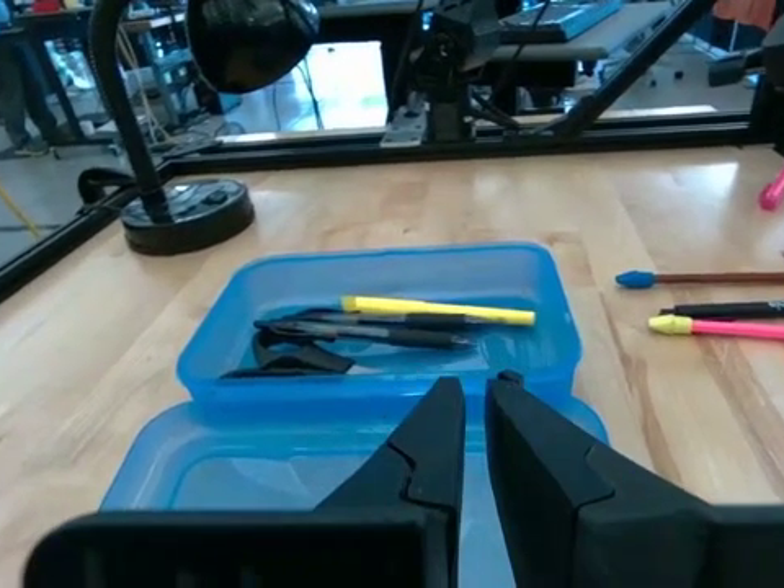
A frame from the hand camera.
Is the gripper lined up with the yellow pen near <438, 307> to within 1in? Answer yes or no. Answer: no
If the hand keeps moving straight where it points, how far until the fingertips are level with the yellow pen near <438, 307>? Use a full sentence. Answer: Along the tool axis, the yellow pen near <438, 307> sits beyond the tool tip by 9.1in.
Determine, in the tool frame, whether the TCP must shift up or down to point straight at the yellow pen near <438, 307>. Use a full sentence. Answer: For pointing at the yellow pen near <438, 307>, the required vertical shift in the gripper's frame is down.
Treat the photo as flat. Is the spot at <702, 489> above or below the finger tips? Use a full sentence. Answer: The spot at <702, 489> appears below the finger tips in the photo.
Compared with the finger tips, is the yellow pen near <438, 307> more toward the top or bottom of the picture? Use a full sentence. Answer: The yellow pen near <438, 307> is nearer the top of the picture than the finger tips.
